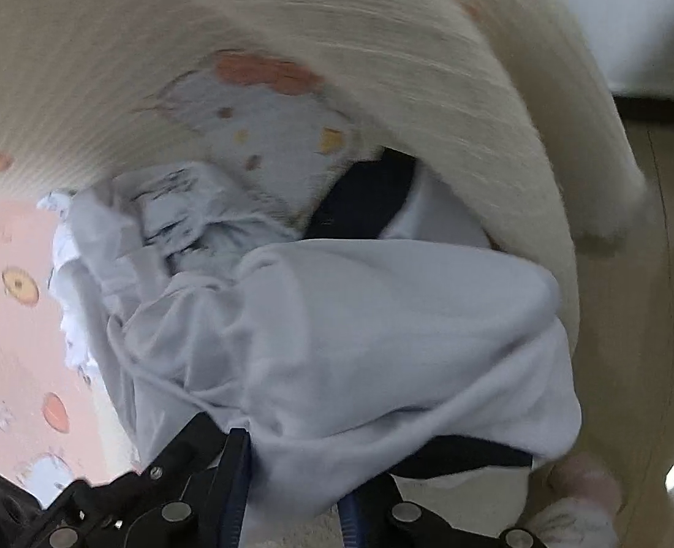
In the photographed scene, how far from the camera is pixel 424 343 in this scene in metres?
0.100

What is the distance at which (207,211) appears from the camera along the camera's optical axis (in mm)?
202

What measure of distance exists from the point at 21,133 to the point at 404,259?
0.814 feet

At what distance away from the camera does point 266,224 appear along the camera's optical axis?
189mm

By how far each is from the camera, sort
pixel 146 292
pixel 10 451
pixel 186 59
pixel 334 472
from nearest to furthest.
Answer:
pixel 334 472, pixel 186 59, pixel 146 292, pixel 10 451

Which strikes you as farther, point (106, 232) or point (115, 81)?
point (106, 232)

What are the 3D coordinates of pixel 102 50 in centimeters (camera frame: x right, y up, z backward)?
(-9.6, 10.4, -12.1)

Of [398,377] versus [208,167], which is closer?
[398,377]

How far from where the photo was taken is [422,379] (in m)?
0.099

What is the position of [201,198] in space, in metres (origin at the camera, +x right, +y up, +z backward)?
(-0.077, 0.045, -0.207)

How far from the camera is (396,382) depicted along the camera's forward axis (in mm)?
98

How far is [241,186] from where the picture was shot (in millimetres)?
206

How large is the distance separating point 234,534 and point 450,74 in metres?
0.127

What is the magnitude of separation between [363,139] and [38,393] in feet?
2.046

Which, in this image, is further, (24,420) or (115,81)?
(24,420)

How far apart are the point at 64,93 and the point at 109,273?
0.127 metres

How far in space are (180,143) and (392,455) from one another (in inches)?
8.33

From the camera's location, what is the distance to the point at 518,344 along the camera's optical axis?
103 mm

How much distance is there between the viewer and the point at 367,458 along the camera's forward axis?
0.090 m

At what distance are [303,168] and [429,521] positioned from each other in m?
0.163

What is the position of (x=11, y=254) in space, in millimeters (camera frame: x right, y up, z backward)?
(-471, 53, -406)

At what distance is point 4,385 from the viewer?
1.452ft

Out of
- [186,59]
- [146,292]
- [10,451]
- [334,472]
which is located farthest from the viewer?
[10,451]
